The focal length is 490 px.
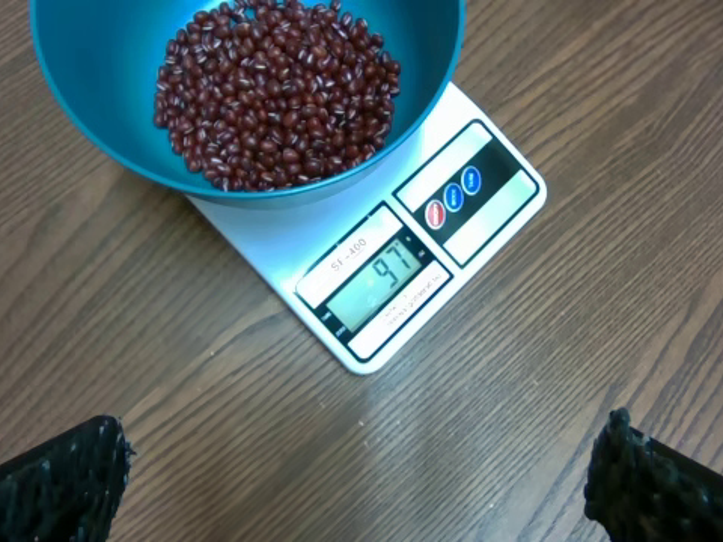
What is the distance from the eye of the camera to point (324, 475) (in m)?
0.252

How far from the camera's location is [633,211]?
11.50 inches

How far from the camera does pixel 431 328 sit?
27.1cm

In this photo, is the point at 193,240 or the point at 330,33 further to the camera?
the point at 193,240

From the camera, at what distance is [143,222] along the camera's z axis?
0.272 meters

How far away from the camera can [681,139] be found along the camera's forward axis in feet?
0.997

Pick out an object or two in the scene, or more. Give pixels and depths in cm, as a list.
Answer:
- scale (485, 197): 27.0 cm
- bowl (95, 121): 19.0 cm

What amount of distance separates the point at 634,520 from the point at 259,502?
0.679ft

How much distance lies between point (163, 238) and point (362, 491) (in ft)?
0.568

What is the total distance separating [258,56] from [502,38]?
0.529 feet

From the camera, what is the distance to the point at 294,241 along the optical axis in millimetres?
254

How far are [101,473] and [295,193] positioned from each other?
0.110 metres

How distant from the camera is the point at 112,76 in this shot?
22.0 centimetres

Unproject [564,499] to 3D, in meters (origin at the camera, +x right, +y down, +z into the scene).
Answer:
(0.108, 0.122, 0.258)

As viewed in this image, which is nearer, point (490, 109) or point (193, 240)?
point (193, 240)

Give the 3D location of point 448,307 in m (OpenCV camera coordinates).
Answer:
(0.048, 0.021, 0.273)

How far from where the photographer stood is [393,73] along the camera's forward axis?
0.814ft

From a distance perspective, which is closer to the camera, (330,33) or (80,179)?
(330,33)
